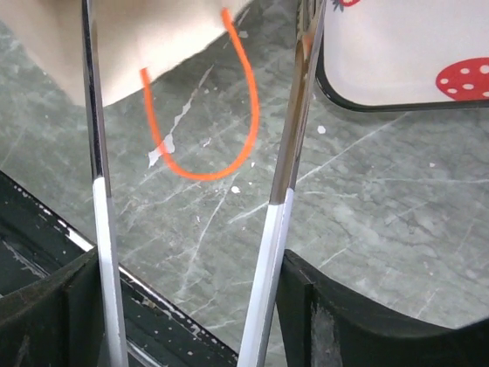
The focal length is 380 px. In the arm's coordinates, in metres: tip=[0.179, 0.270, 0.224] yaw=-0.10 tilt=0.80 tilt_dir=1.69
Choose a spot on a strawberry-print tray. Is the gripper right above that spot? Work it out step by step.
Strawberry-print tray: pixel (419, 54)
Spot straight below the gripper: (255, 206)
Offset right in the image: about 0.136 m
Offset up in the image: about 0.131 m
Image right, in the arm's axes = (cos(yaw), sin(yaw)) = (cos(-0.10), sin(-0.10)) = (0.995, -0.100)
Image up, in the arm's axes = (-sin(yaw), cos(yaw)) = (0.100, 0.995)
Move = offset right * image right + offset up * image up = 0.136 * (0.995, -0.100) + 0.131 * (0.100, 0.995) = (0.148, 0.117) m
New position = tip + move = (0.179, 0.270) + (0.148, 0.117) = (0.327, 0.387) m
Distance to move = sqrt(0.148^2 + 0.117^2) = 0.189 m
Lined up (within 0.02 m)? 0.189 >= 0.02, so no
